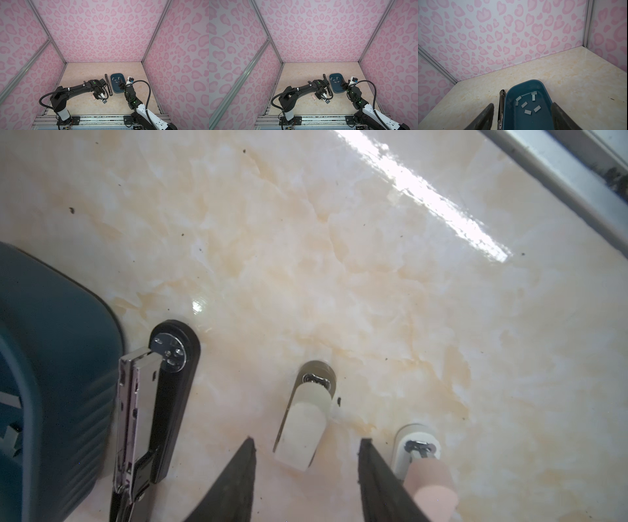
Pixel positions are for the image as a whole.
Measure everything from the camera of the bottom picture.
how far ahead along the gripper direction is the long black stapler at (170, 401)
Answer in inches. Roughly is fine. 3
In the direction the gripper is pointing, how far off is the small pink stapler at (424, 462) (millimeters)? 17
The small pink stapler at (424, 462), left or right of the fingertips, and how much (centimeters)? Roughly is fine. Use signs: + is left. -7
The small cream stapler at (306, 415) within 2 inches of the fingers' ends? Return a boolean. true
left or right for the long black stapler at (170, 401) left
